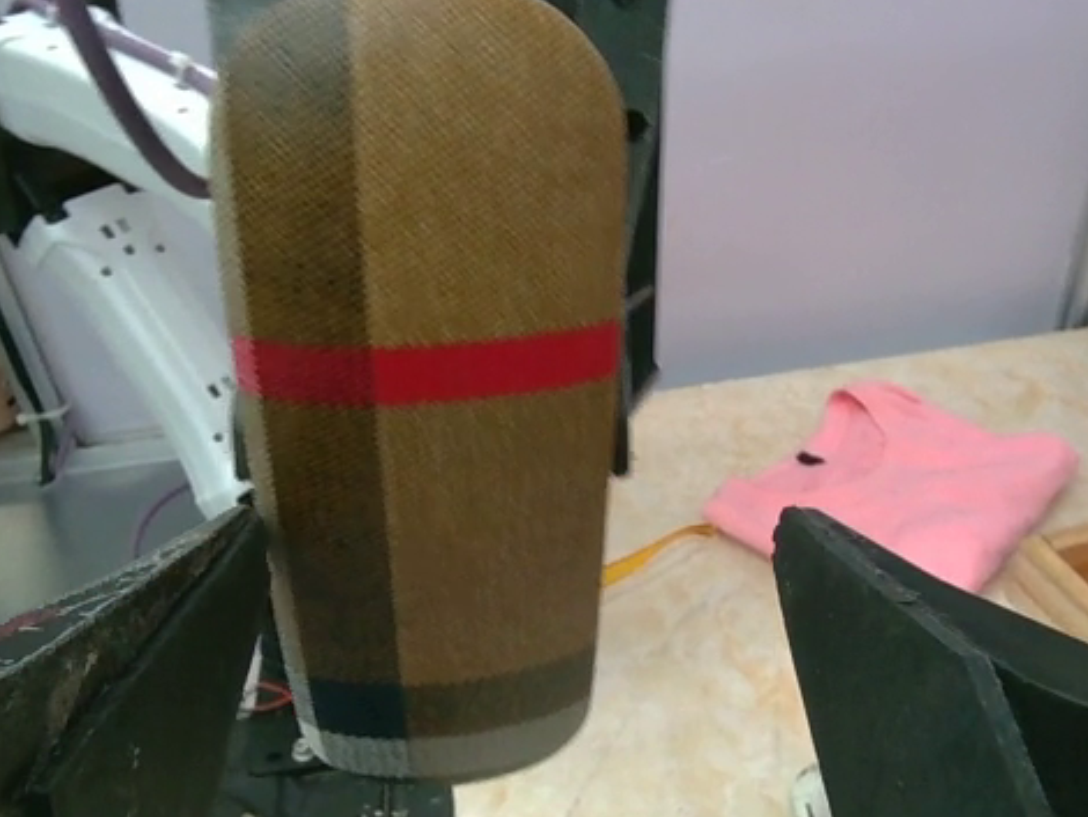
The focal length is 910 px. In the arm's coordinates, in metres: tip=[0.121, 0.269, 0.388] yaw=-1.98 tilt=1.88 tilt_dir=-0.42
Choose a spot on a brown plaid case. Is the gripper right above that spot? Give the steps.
Brown plaid case: pixel (420, 165)
Spot straight below the gripper: (528, 526)
Gap right in the image ≈ -0.012 m
Gap up in the image ≈ 0.006 m
Image right, in the arm's axes = (cos(yaw), sin(yaw)) = (cos(-1.98), sin(-1.98)) = (-0.398, -0.917)
Image up, in the arm's axes = (-sin(yaw), cos(yaw)) = (0.917, -0.398)
Move = gap right × image right + gap up × image up = -0.012 × (-0.398, -0.917) + 0.006 × (0.917, -0.398) = (0.010, 0.009) m
Target = tip + move = (0.121, 0.269) + (0.010, 0.009) = (0.131, 0.278) m
Distance to move = √(0.010² + 0.009²) = 0.013 m
Lined up (within 0.02 m)? 0.013 < 0.02, so yes
